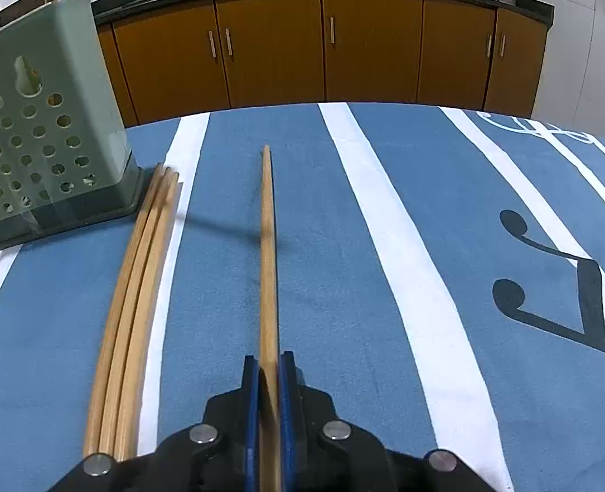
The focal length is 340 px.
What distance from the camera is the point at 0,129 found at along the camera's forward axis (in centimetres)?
13.1

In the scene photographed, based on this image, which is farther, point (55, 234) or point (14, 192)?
point (55, 234)

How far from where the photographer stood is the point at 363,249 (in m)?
0.17

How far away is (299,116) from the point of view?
0.29 meters

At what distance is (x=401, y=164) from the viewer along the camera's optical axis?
0.779 ft

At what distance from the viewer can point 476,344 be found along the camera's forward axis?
13.4 cm

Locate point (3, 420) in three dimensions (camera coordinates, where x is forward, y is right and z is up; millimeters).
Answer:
(98, -139, -79)

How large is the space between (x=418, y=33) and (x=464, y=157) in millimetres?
1256

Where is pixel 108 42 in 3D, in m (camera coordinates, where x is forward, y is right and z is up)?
(0.948, -0.676, 0.775)

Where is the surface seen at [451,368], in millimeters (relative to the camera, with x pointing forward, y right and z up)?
(126, 63, -48)

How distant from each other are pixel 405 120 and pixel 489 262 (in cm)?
17.9

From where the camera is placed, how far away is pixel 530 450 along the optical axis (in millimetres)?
96

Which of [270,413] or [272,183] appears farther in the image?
[272,183]

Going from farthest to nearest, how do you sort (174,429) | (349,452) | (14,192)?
1. (14,192)
2. (174,429)
3. (349,452)

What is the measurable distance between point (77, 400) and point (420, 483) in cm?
13.5

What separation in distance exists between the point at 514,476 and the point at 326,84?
4.573 ft

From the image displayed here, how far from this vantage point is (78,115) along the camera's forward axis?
5.83 inches

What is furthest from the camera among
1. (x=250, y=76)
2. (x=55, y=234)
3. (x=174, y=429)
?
(x=250, y=76)

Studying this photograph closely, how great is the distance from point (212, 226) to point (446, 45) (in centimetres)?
148.7

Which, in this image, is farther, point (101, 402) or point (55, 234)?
point (55, 234)

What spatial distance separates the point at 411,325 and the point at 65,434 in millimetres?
157

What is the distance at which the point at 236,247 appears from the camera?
17.7 centimetres

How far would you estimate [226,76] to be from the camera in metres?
1.17
